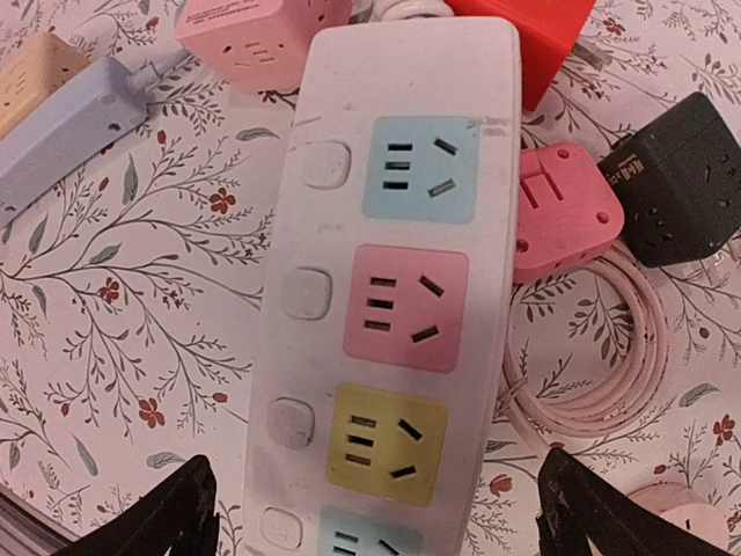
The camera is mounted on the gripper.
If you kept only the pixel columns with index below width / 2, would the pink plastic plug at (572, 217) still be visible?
no
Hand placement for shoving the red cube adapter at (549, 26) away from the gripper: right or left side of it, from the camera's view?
left
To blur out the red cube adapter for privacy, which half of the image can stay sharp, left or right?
left
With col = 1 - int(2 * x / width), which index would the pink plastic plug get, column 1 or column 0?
column 0
